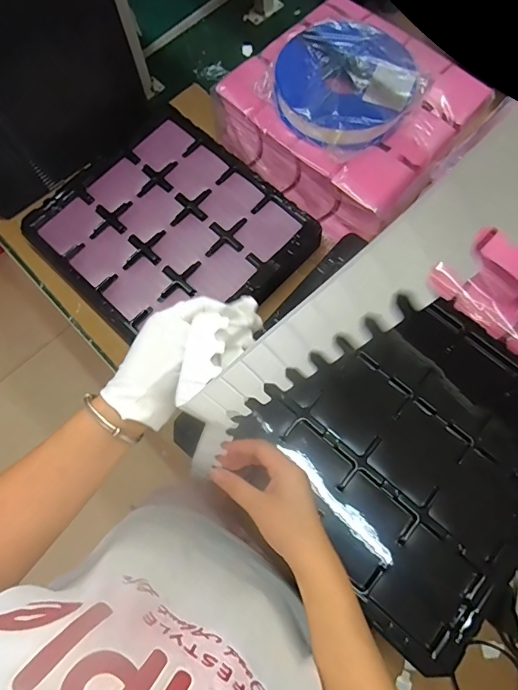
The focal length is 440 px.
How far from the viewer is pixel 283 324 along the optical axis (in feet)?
0.691

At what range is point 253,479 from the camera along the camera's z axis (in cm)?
48.6

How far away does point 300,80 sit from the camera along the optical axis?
0.638 m

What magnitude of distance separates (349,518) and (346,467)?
2.06 inches

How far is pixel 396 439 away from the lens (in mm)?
497

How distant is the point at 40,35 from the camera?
2.115 ft

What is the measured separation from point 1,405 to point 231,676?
143.2cm

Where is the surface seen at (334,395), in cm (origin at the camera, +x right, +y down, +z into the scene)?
(8.7, 5.8, 50.6)

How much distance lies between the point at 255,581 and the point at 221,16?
3.274 feet

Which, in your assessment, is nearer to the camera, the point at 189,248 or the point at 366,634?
the point at 366,634

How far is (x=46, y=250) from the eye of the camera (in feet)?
2.339

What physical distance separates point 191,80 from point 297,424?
0.706 meters

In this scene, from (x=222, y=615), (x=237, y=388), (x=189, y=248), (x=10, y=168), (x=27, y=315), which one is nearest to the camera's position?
(x=237, y=388)

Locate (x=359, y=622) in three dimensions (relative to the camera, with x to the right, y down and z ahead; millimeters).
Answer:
(84, 230, 365)

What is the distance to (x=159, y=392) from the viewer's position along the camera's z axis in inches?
14.21

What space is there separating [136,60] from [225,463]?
705 mm

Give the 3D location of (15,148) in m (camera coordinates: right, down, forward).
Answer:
(-0.418, -0.338, 0.757)

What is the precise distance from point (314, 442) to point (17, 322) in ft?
5.529

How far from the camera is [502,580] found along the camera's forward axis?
0.447 meters

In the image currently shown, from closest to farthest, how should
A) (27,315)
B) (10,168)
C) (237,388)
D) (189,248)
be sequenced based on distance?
(237,388) → (189,248) → (10,168) → (27,315)

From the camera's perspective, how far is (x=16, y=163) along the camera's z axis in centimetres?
77.2

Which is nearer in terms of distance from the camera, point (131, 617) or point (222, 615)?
point (131, 617)

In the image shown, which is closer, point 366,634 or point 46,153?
point 366,634
